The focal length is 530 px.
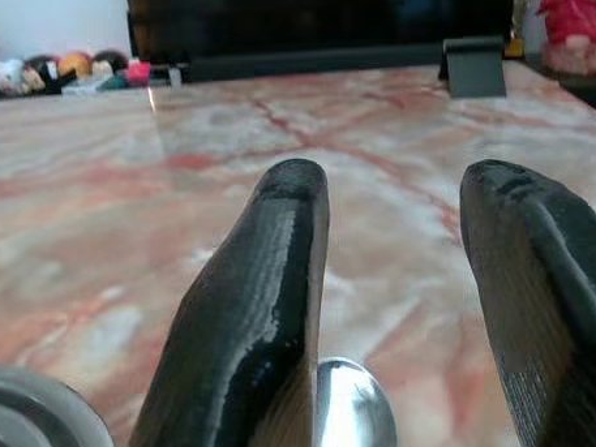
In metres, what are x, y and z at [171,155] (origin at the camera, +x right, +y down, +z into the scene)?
(-0.134, -0.073, 0.558)

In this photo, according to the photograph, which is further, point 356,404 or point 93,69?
point 93,69

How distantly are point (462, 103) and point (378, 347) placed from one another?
0.475 meters

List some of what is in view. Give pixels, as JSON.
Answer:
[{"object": "steel spoon", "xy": [348, 439]}]

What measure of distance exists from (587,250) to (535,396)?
2.0 cm

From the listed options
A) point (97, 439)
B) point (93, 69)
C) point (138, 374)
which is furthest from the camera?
point (93, 69)

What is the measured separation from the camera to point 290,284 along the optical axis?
6.4cm

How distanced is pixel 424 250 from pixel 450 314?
0.069m

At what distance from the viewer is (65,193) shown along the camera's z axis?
1.591 feet

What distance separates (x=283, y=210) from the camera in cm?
7.4

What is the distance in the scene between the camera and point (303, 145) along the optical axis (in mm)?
551

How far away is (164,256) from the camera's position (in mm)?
352

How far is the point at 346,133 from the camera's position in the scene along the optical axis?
575 millimetres

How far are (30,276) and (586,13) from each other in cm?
139.6

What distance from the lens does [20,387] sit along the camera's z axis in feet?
0.595

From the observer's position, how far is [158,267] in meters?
0.339

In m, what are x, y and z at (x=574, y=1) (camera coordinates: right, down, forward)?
(0.693, -0.556, 1.251)

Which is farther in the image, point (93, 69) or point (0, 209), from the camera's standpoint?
point (93, 69)
